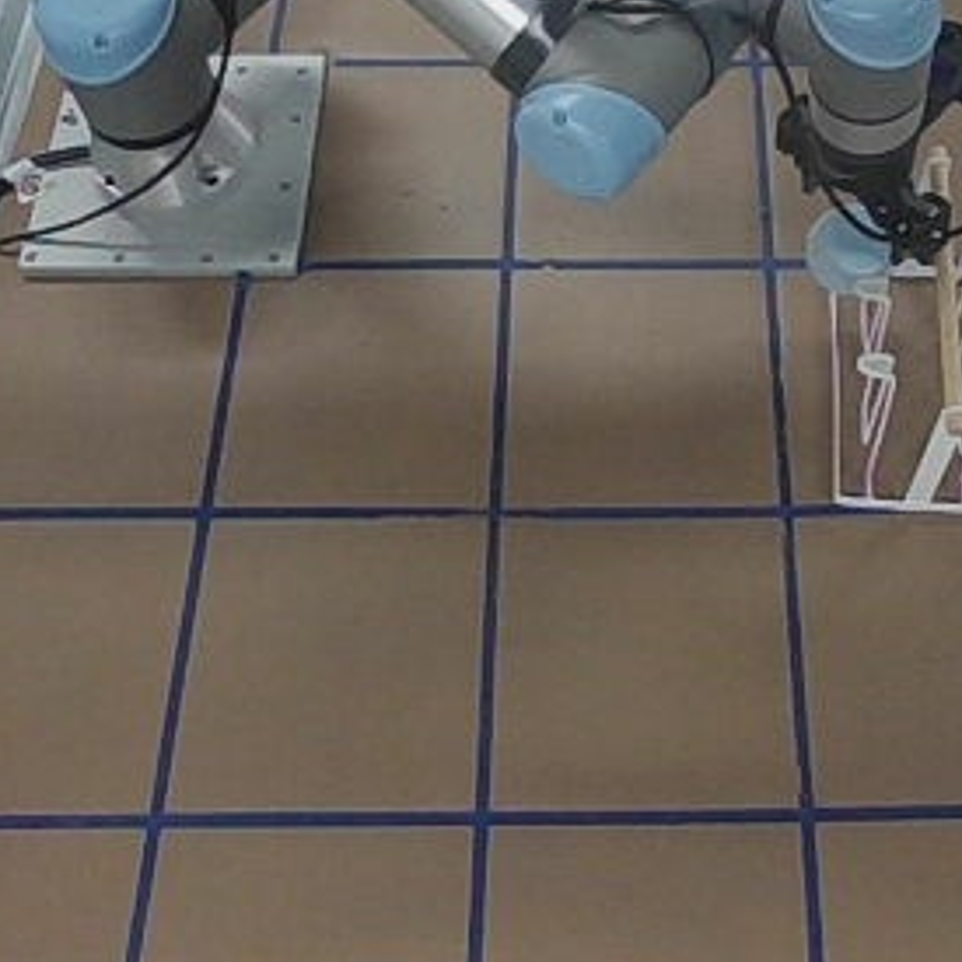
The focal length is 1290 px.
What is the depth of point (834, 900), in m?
0.913
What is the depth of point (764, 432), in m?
1.096
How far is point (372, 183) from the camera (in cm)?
122.6
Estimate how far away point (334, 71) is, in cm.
129.1
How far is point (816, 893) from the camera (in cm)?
91.5
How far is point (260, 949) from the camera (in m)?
0.905
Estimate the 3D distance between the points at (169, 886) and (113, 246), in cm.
55.6
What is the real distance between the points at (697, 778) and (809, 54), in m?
0.535
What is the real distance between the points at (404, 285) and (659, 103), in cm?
50.9
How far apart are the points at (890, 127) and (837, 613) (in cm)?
40.4
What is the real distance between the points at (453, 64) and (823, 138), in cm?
55.7
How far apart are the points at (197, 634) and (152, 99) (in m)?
0.440
